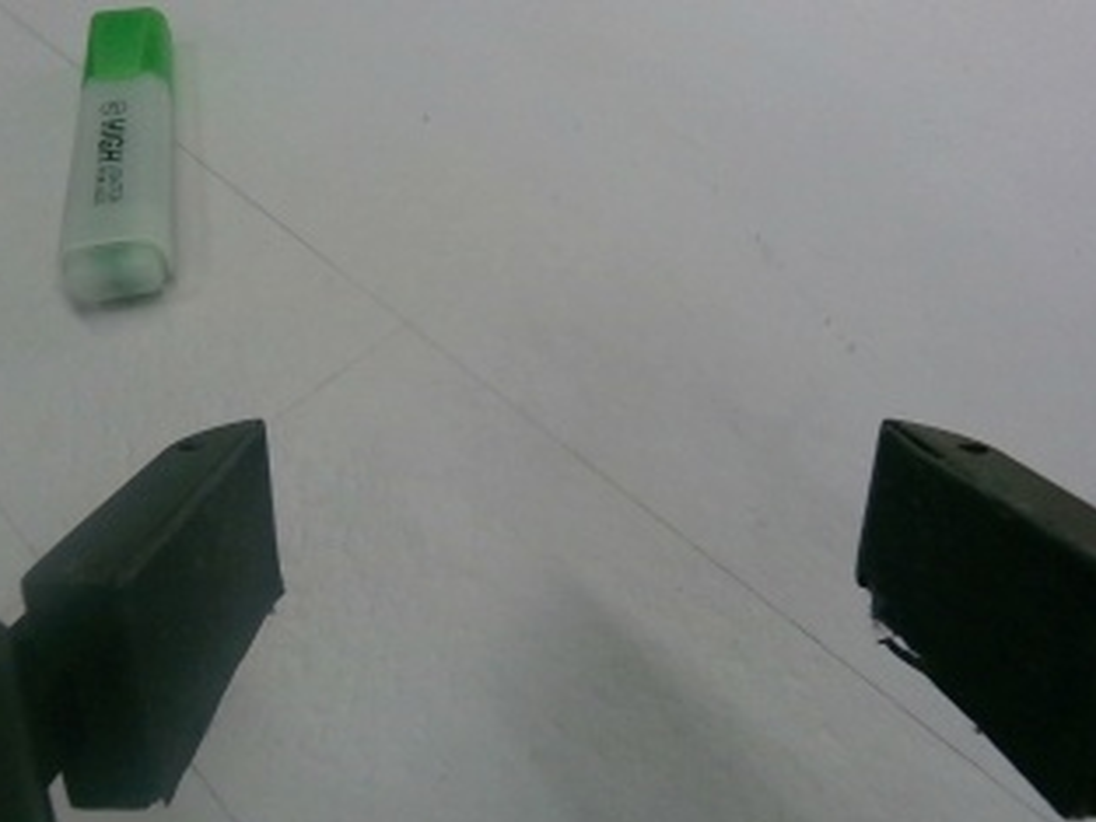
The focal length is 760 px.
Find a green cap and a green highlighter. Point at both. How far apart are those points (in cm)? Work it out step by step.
Green cap: at (127, 54), depth ≈ 22.5 cm
Green highlighter: at (120, 180), depth ≈ 19.1 cm
Difference in the image plane ≈ 5.1 cm
Depth difference = 22.5 - 19.1 = 3.4 cm
Total distance = √(difference in the image plane² + depth difference²) = √(5.1² + 3.4²) = 6.1 cm
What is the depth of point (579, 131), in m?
0.232
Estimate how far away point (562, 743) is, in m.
0.133
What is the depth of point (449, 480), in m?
0.162
